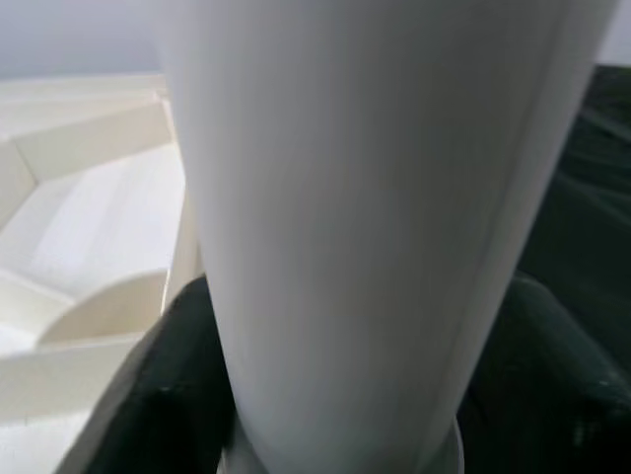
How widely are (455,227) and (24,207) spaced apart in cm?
27.5

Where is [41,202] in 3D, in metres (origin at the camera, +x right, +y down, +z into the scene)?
(-0.169, -0.018, 0.245)

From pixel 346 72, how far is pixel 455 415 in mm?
58

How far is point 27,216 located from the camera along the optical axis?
9.26 inches

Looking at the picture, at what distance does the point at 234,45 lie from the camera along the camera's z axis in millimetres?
41

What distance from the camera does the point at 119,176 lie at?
264 mm

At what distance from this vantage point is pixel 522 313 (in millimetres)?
65

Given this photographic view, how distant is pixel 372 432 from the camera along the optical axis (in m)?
0.055

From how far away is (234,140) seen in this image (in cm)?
4.6

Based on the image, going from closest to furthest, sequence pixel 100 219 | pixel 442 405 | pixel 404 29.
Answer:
pixel 404 29, pixel 442 405, pixel 100 219

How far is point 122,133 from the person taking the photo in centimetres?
27.9

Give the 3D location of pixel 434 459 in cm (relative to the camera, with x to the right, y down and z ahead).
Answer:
(1.9, 3.6, 6.3)

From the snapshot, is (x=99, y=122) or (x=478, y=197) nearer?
(x=478, y=197)

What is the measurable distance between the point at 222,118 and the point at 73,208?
0.777 ft

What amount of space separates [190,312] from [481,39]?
0.176 ft

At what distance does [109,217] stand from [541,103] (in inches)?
9.35

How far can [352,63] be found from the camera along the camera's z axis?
1.54 inches

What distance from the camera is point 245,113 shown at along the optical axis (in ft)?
0.144

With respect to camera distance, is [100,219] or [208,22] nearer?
[208,22]

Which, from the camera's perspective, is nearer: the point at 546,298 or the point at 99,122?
the point at 546,298

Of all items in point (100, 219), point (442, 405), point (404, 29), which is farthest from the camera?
point (100, 219)

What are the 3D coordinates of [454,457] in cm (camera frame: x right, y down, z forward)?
(2.3, 3.7, 6.6)

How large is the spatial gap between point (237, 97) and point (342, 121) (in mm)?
12
